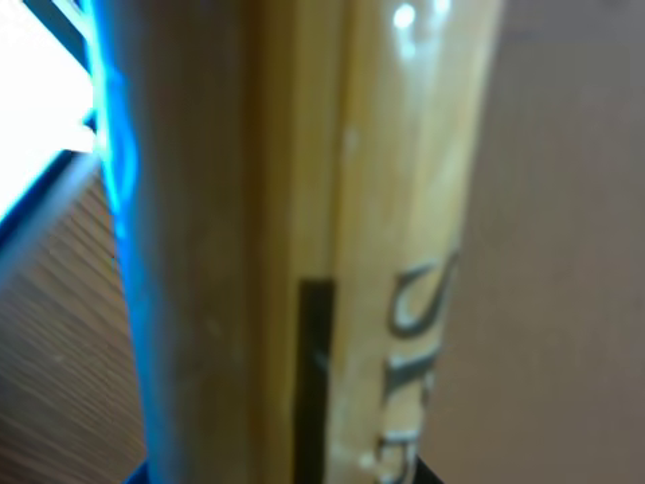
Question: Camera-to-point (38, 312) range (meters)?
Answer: 0.182 metres

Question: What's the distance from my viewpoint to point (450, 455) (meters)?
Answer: 0.407 metres

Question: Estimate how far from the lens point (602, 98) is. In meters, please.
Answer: 0.181 metres

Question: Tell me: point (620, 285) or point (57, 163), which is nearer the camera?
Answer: Point (57, 163)

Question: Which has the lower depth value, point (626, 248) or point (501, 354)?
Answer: Point (626, 248)

